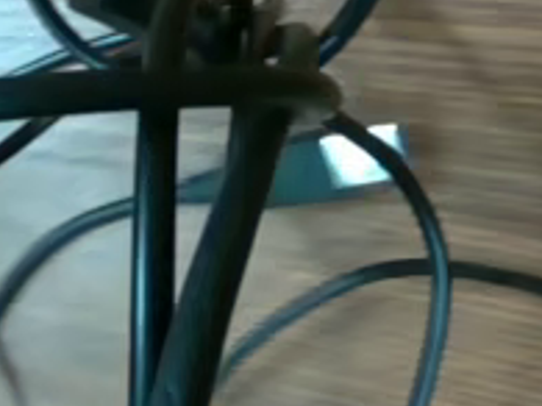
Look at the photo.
<question>Find the depth of the spot at pixel (109, 212). Round it. Answer in a sentence.</question>
<answer>The depth of the spot at pixel (109, 212) is 21 centimeters.</answer>
<question>Find the depth of the spot at pixel (412, 15). Round it. Answer in a sentence.</question>
<answer>The depth of the spot at pixel (412, 15) is 19 centimeters.</answer>
<question>Find the depth of the spot at pixel (379, 148). Round it. Answer in a sentence.</question>
<answer>The depth of the spot at pixel (379, 148) is 19 centimeters.</answer>
